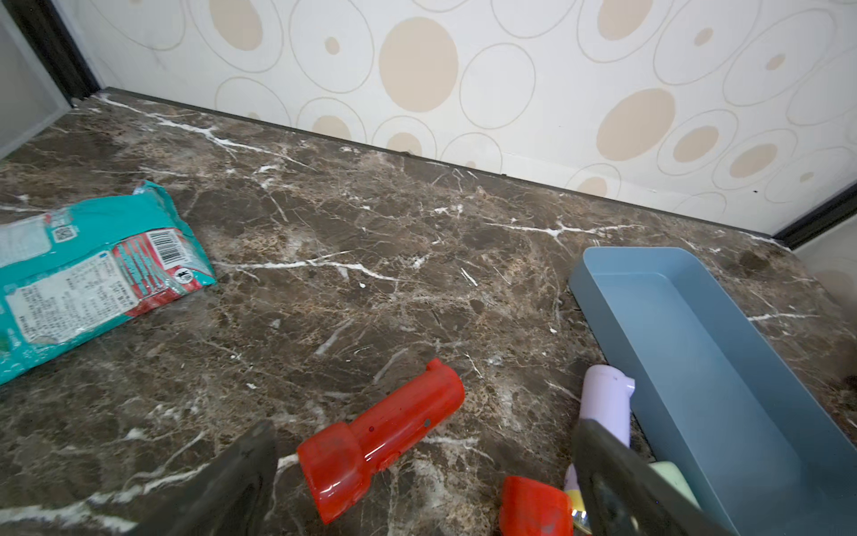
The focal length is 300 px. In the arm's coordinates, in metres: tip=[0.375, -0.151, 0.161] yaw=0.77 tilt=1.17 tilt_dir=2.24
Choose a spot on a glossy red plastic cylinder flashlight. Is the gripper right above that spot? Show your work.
Glossy red plastic cylinder flashlight: pixel (346, 453)
Going straight down, the gripper lands at: (371, 489)
Offset right in the image ~ -0.021 m
Offset up in the image ~ 0.014 m
Image right, in the arm's axes = (cos(yaw), sin(yaw)) = (cos(0.77), sin(0.77)) = (0.718, 0.696)
Image up, in the arm's axes = (-sin(yaw), cos(yaw)) = (-0.696, 0.718)
Move = offset right * image right + offset up * image up = -0.021 * (0.718, 0.696) + 0.014 * (-0.696, 0.718) = (-0.025, -0.005) m
New position = tip + move = (0.375, -0.151) + (-0.025, -0.005) = (0.350, -0.156) m
Length of the move = sqrt((-0.025)**2 + (-0.005)**2) = 0.025 m
Lined up (within 0.02 m)? 0.025 >= 0.02, so no
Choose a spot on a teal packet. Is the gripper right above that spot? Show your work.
Teal packet: pixel (102, 259)
Going straight down, the gripper lands at: (371, 489)
Offset right in the image ~ -0.220 m
Offset up in the image ~ 0.127 m
Image right, in the arm's axes = (cos(yaw), sin(yaw)) = (cos(0.77), sin(0.77)) = (0.718, 0.696)
Image up, in the arm's axes = (-sin(yaw), cos(yaw)) = (-0.696, 0.718)
Move = offset right * image right + offset up * image up = -0.220 * (0.718, 0.696) + 0.127 * (-0.696, 0.718) = (-0.246, -0.062) m
New position = tip + move = (0.375, -0.151) + (-0.246, -0.062) = (0.129, -0.213) m
Length of the move = sqrt((-0.246)**2 + (-0.062)**2) = 0.254 m
Lined up (within 0.02 m)? 0.254 >= 0.02, so no
